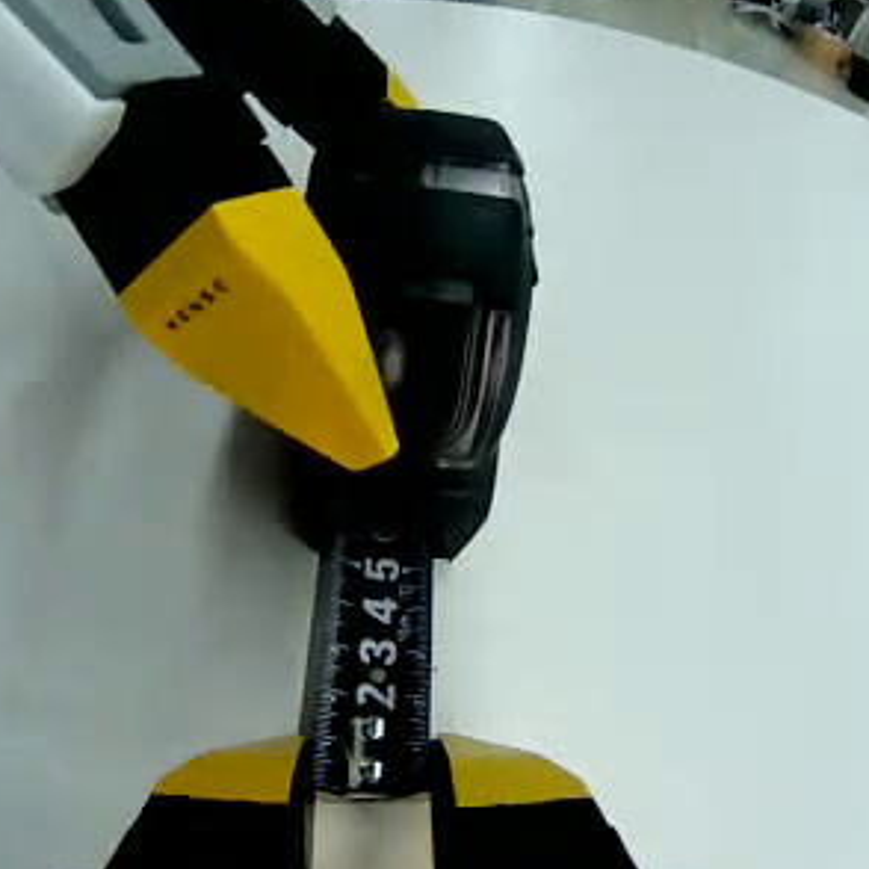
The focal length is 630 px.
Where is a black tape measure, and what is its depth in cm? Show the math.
Pixel: (373, 663)
Opposite edges: (311, 660), (430, 663)
Apparent span = sqrt((430 - 311)^2 + (663 - 660)^2) = 119 px
Actual span ≈ 2.3 cm
Depth = focal length * actual span / apparent span = 630 * 2.3 / 119 = 12.2 cm
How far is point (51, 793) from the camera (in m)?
0.116
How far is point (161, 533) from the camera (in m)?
0.154
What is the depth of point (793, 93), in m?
0.378
